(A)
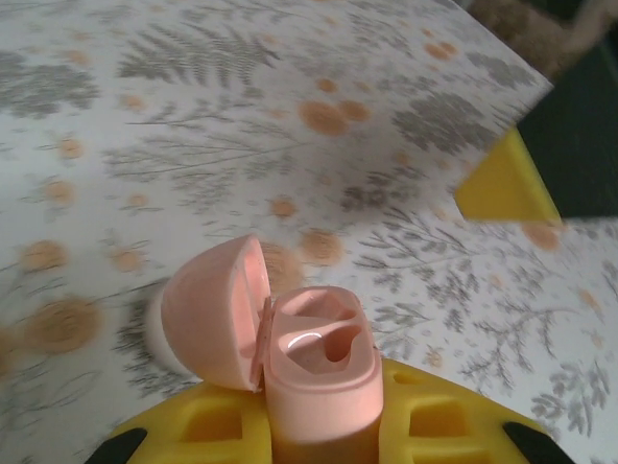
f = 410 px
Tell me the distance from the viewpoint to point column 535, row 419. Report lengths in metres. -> about 0.240 metres
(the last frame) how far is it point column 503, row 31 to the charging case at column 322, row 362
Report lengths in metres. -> about 0.825 metres
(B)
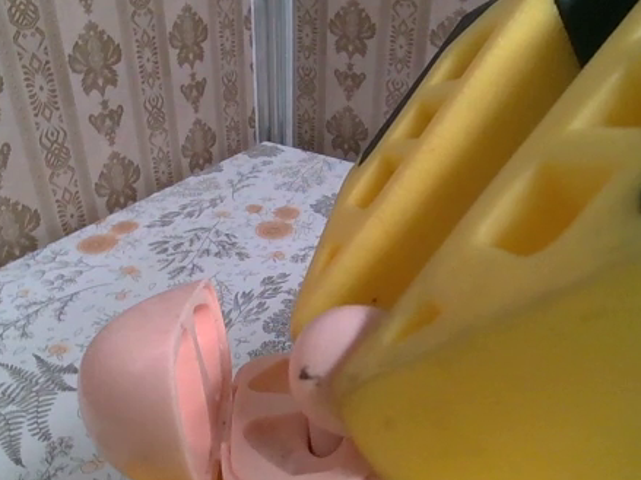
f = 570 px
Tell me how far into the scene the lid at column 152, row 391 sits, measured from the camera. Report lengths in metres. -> about 0.059 metres
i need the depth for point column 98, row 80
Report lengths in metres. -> about 0.596 metres
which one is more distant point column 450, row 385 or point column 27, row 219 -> point column 27, row 219
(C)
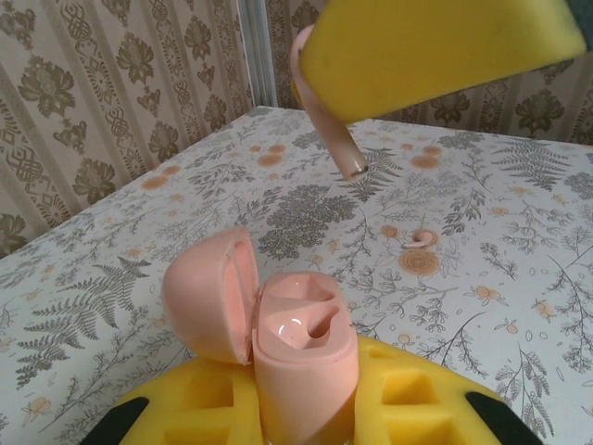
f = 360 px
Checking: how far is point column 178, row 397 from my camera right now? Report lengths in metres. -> about 0.064 metres
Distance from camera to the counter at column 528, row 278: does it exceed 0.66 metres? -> no
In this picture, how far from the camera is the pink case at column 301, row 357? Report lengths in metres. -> about 0.061 metres
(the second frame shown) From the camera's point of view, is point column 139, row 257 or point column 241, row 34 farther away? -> point column 241, row 34
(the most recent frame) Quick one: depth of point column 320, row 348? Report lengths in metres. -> about 0.064 metres
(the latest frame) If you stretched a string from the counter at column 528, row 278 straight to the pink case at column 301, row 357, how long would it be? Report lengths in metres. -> about 0.353 metres
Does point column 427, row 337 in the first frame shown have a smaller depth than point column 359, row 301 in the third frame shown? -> yes
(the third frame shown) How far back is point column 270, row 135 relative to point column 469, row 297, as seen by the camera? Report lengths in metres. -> about 0.333 metres
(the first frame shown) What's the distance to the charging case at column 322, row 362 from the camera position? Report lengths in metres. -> about 0.076 metres
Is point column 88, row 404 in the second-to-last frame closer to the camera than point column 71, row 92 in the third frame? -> yes
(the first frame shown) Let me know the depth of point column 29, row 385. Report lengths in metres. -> about 0.169 metres
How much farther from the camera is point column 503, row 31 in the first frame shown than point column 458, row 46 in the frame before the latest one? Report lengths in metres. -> 0.622 metres
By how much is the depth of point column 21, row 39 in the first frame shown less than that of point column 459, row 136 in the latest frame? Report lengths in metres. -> 0.297 metres
